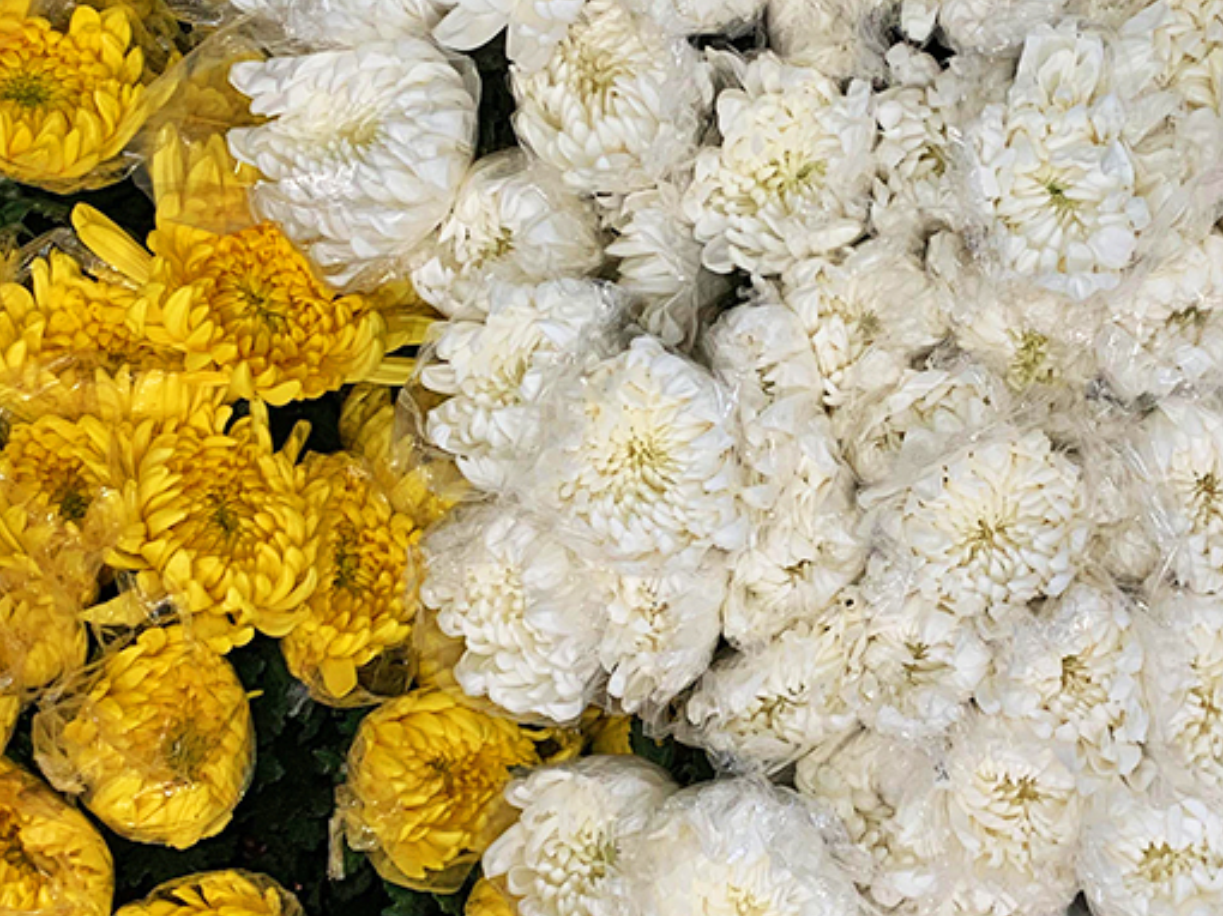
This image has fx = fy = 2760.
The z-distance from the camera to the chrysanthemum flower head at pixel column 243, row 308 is 35 inches.
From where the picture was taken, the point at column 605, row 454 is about 33 inches away.
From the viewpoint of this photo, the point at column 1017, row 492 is 33 inches away.
